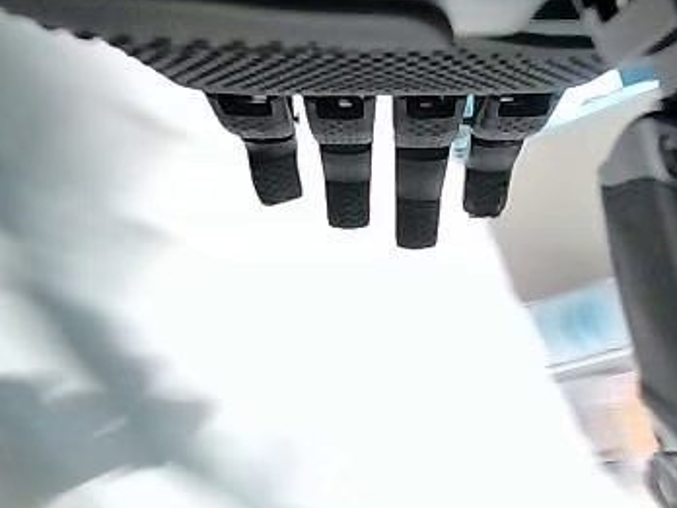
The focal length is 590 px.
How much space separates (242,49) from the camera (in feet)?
0.228

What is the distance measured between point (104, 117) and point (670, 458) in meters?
0.203

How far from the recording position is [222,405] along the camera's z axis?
9.64 inches

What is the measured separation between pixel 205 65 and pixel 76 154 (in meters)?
0.161

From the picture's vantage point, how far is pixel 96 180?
221 millimetres

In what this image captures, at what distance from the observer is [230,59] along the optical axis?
0.073m

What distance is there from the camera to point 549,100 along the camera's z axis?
0.095 metres

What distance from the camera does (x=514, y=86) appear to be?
0.252 ft

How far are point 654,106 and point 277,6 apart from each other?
0.122ft

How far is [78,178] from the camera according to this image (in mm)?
220

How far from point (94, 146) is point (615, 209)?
196mm

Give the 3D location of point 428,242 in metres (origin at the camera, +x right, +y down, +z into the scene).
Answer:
(0.026, -0.003, 0.168)

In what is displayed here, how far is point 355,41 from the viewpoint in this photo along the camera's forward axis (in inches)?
2.60

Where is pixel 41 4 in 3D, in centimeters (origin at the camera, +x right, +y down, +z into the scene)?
(-2.7, -2.3, 5.9)

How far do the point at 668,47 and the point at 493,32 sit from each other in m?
0.018

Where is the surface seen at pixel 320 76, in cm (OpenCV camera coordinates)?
(-0.2, -2.3, 7.9)

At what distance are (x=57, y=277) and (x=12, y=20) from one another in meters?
0.085

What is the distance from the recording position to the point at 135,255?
229 millimetres
